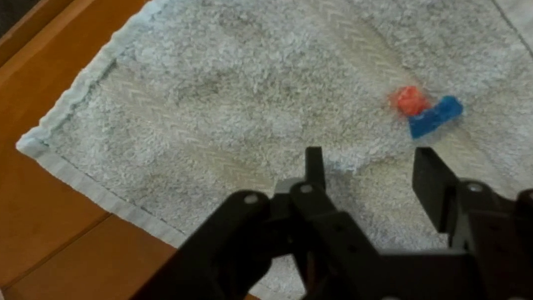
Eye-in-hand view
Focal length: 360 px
The red gummy has a width of 1.4cm.
The distance separating the blue gummy bear at (x=425, y=122) and the red gummy at (x=407, y=99) is roughly 1.6cm.
Along the camera's viewing axis, the blue gummy bear at (x=425, y=122) is 18.8cm out.
